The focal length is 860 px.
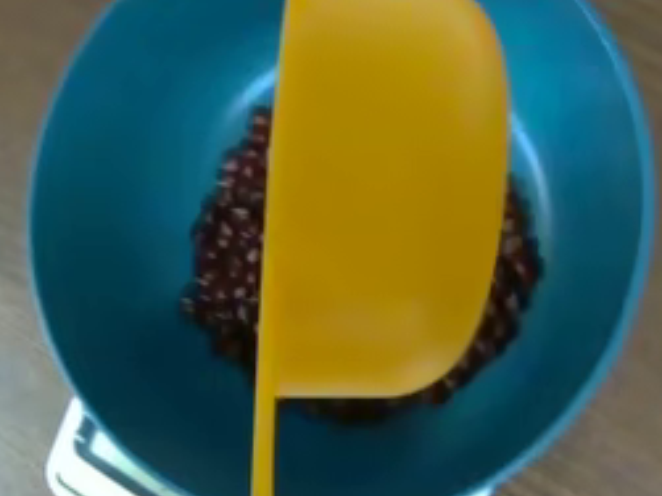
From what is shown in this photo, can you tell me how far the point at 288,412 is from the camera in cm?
27.2

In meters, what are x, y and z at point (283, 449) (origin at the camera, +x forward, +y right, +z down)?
(0.256, -0.015, 0.061)

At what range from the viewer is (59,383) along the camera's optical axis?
35.3 centimetres

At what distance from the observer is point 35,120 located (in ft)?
1.217

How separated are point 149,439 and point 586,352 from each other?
119mm

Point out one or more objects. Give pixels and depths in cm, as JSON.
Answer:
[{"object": "scoop", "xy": [378, 162], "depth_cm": 10.5}, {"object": "bowl", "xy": [75, 241], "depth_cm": 25.7}]

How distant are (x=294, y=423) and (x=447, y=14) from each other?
0.183 m

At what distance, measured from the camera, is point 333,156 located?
0.339 ft

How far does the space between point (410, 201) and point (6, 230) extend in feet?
0.997

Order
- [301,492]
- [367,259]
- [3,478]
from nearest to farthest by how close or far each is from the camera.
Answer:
[367,259] < [301,492] < [3,478]

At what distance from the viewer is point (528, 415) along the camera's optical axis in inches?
8.75

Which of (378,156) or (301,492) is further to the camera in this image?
(301,492)

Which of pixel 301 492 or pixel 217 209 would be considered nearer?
pixel 301 492

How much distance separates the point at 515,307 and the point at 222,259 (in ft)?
0.316

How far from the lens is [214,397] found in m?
0.267

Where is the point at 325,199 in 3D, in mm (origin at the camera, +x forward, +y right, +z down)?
(103, -1, -6)

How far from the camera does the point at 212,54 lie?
27.7 centimetres

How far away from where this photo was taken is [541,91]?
249 mm
